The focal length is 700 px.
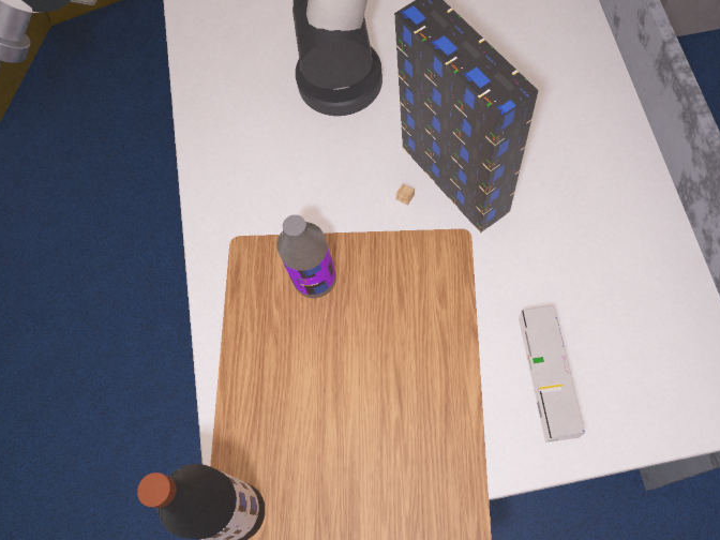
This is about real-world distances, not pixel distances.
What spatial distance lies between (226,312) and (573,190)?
56.1 cm

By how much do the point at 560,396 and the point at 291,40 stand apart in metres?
0.759

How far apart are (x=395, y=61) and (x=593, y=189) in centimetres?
40.0

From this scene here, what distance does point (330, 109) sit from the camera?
3.734 feet

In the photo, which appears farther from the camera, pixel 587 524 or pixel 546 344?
pixel 587 524

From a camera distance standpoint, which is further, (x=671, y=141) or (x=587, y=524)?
(x=587, y=524)

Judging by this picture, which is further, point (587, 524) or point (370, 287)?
point (587, 524)

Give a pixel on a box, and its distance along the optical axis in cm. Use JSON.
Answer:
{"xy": [551, 374], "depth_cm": 91.8}

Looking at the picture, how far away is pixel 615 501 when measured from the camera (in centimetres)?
145.5

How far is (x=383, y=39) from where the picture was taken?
121.2 cm

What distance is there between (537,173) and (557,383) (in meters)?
0.348

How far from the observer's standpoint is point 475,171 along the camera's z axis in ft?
3.043

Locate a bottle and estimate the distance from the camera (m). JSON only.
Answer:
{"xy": [306, 257], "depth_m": 0.915}

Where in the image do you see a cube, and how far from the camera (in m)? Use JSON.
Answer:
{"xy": [405, 194], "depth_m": 1.064}

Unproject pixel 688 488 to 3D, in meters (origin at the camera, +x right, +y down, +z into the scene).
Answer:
(0.702, 0.466, 1.452)

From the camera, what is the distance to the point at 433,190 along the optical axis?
1.087m

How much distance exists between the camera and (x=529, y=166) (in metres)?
1.088

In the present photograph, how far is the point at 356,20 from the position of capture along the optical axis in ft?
3.311

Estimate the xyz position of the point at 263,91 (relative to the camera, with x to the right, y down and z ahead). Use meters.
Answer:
(-0.164, -0.302, 1.189)

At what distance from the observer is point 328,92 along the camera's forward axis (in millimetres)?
1134
